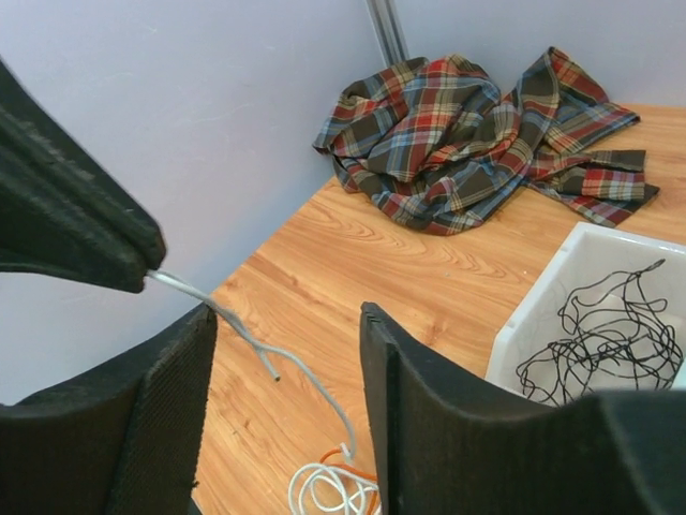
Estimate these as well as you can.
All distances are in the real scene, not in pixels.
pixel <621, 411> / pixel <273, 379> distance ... 51.0 cm
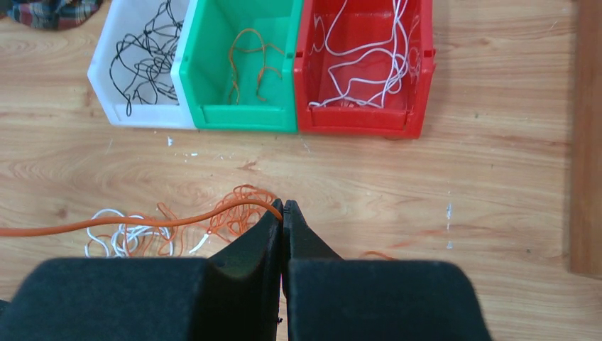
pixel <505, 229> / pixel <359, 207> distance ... 13.4 cm
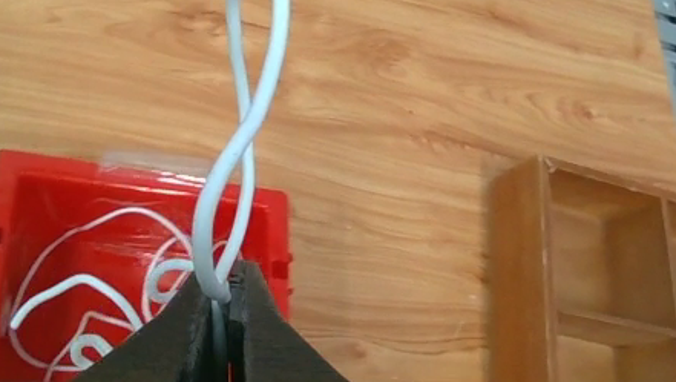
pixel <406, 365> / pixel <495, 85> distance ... 20.5 cm
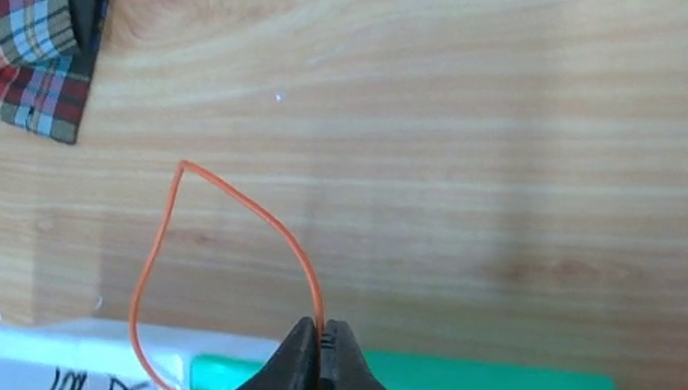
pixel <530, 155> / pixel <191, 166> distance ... 13.5 cm
